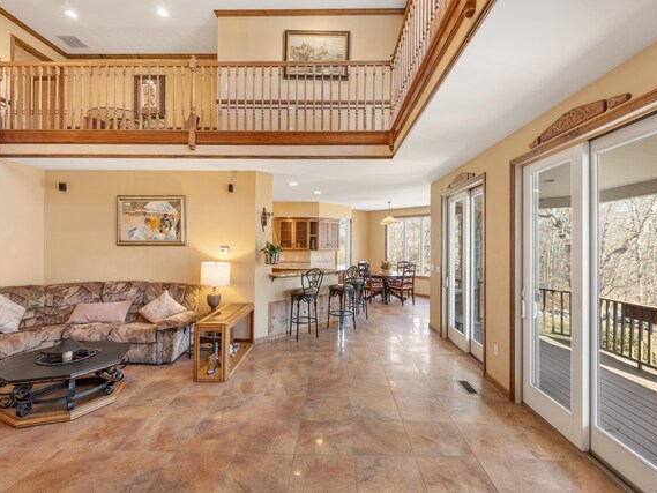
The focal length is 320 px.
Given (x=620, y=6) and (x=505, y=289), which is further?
(x=505, y=289)

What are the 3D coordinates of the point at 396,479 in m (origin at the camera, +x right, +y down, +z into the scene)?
(0.43, 1.48, 2.06)

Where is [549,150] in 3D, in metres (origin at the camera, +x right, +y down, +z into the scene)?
(1.77, -0.77, 2.60)

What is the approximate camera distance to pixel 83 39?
5.66 m

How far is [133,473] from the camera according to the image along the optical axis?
6.90 ft

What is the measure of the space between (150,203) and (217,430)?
359cm

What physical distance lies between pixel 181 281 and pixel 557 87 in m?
4.93

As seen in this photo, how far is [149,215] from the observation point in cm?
491

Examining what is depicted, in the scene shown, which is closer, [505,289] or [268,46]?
[505,289]

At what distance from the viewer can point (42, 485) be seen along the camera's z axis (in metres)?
2.01

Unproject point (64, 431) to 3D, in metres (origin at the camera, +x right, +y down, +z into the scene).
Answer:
(-2.11, 1.47, 2.59)

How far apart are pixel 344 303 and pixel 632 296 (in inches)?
190

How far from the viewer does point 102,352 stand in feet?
10.5

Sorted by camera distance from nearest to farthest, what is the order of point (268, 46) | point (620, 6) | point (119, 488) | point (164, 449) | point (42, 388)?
point (620, 6)
point (119, 488)
point (164, 449)
point (42, 388)
point (268, 46)

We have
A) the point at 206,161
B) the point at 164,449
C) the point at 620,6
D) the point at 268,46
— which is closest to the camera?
the point at 620,6

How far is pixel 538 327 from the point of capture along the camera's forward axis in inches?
114

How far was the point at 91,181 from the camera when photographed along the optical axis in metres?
4.91

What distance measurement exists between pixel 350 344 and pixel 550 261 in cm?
296

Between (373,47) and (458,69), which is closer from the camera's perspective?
(458,69)

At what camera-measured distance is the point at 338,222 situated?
397 inches

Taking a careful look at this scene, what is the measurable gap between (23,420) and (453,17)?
4345 millimetres

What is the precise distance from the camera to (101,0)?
4759mm

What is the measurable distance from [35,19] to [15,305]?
14.7 ft
